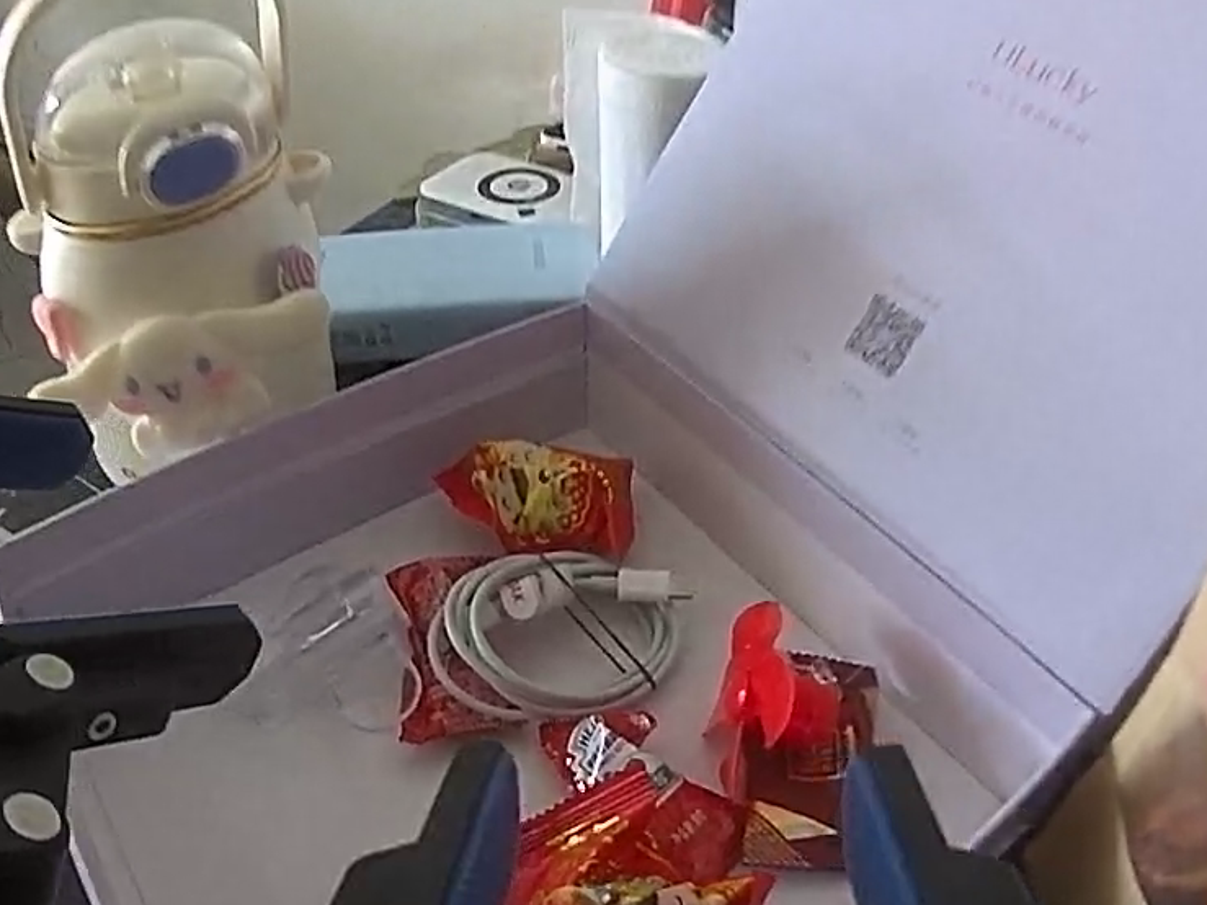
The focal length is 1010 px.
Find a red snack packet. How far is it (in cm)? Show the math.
Position in the image: (541, 497)
Endpoints: (442, 491), (633, 504)
Span in pixels = sqrt((633 - 442)^2 + (504 - 491)^2) = 191 px
Physical span: about 6.4 cm
Distance from the camera = focal length * physical span / span in pixels = 1010 * 6.4 / 191 = 33.8 cm
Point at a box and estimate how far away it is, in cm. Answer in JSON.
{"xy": [1104, 69], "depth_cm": 24.0}
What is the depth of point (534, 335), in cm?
34.4
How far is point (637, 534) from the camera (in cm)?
34.5
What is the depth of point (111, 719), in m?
0.12
